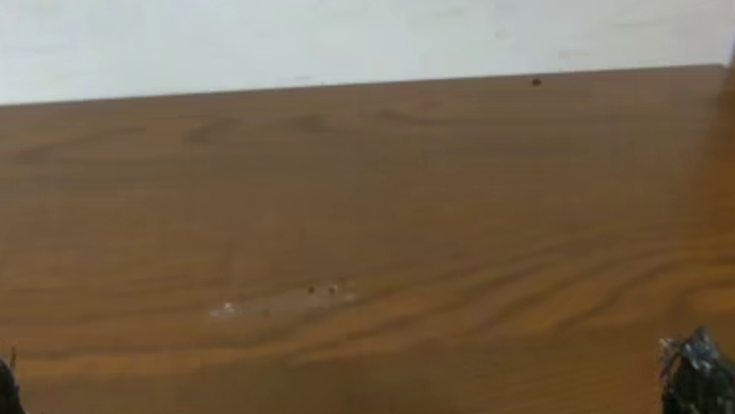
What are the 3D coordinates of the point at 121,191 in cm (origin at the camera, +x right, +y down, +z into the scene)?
(-17.5, -1.1, 44.6)

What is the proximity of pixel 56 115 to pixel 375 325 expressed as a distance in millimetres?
371

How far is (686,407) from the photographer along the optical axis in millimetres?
89

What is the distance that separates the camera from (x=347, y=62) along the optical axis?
23.66 inches

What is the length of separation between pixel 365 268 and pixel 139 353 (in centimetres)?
13.4

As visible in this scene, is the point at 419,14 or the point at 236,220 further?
the point at 419,14

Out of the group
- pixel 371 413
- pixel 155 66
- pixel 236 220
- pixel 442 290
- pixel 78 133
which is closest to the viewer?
pixel 371 413

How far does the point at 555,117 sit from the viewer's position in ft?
1.824

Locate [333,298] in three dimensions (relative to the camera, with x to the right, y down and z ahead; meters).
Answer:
(-0.019, 0.050, 0.359)

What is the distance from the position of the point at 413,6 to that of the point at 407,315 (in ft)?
1.106

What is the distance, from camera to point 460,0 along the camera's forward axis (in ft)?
1.935

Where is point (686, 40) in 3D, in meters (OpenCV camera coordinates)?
(0.320, -0.168, 0.657)

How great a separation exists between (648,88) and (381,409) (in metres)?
0.454

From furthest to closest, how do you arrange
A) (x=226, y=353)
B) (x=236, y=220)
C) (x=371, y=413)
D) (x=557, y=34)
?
(x=557, y=34)
(x=236, y=220)
(x=226, y=353)
(x=371, y=413)

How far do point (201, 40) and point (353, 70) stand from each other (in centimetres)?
14.3

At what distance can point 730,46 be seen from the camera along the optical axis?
67.1 centimetres

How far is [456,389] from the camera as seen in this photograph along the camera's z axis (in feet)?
1.014

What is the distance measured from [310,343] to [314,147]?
8.24 inches

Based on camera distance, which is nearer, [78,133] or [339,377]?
[339,377]

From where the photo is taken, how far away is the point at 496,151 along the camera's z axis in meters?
0.503

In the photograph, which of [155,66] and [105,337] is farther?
[155,66]

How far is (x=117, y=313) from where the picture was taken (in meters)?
0.344

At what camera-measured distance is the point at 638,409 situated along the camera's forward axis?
30.2cm
